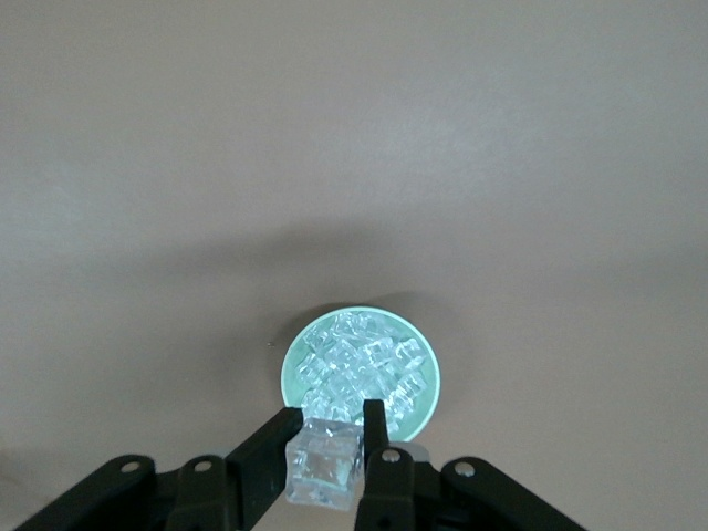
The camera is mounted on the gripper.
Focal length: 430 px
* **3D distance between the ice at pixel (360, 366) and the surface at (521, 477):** 0.21 meters.
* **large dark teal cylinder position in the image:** No large dark teal cylinder visible.
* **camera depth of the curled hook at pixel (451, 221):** No curled hook visible.
